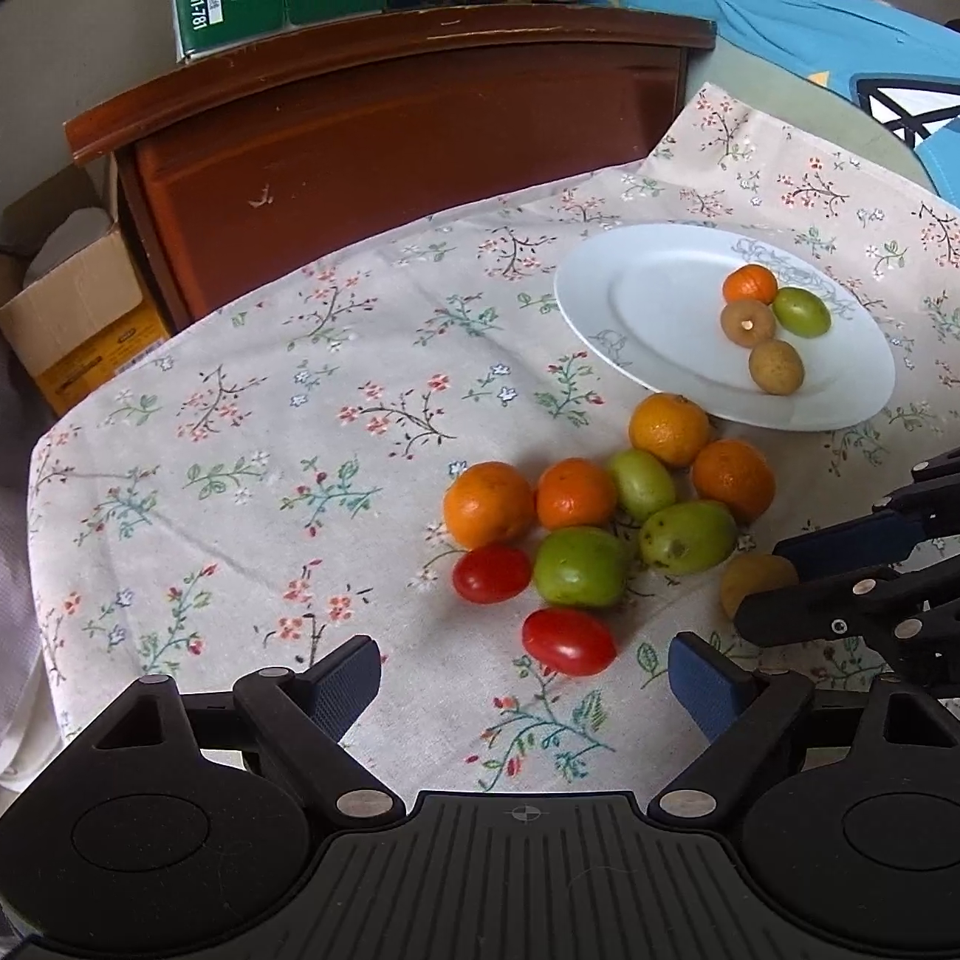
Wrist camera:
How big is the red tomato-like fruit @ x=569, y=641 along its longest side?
0.030 metres
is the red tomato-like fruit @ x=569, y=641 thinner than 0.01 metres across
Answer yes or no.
No
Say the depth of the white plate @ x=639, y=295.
0.302 metres
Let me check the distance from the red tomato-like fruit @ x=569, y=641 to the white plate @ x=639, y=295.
0.221 metres
